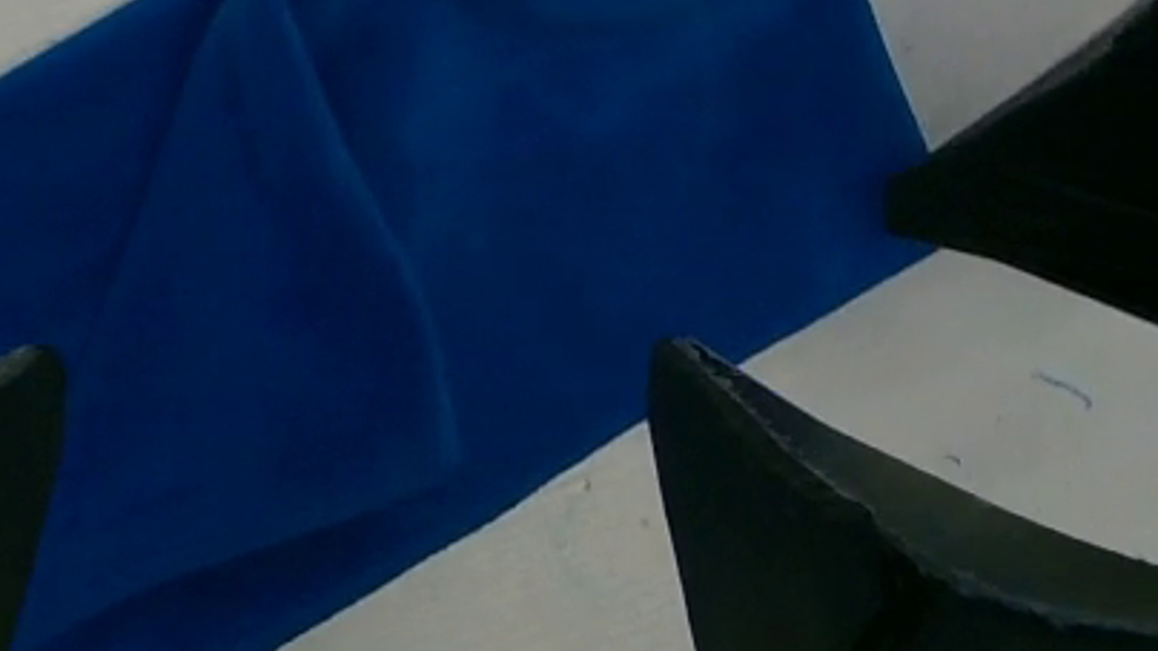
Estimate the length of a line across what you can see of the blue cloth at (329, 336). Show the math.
Actual size ≈ 15.2 cm
Opposite edges: (129, 5), (451, 537)
Apparent size = √((451 − 129)² + (537 − 5)²) = 622 px
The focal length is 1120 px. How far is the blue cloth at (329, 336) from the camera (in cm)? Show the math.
Depth = focal length × actual size / apparent size = 1120 × 15.2 / 622 = 27.4 cm
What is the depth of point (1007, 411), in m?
0.332
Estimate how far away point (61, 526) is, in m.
0.249
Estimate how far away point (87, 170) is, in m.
0.259
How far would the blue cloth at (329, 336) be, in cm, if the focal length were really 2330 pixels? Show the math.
Depth = focal length × actual size / apparent size = 2330 × 15.2 / 622 = 56.9 cm
